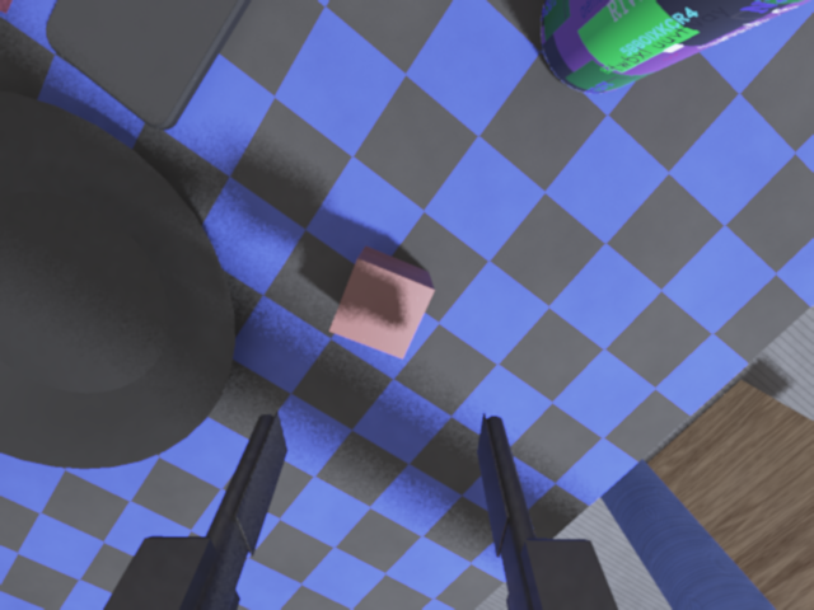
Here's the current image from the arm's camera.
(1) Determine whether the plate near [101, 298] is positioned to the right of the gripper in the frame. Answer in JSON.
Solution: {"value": false}
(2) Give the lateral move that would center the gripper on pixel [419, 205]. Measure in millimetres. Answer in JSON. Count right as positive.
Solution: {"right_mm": 17}
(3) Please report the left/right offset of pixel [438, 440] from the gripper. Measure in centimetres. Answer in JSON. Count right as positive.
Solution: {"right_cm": 3.3}
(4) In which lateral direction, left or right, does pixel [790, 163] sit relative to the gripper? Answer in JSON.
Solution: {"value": "right"}
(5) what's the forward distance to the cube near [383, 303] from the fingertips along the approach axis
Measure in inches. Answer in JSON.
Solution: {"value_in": 2.7}
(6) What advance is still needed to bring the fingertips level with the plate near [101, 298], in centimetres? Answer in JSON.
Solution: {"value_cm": 10.0}
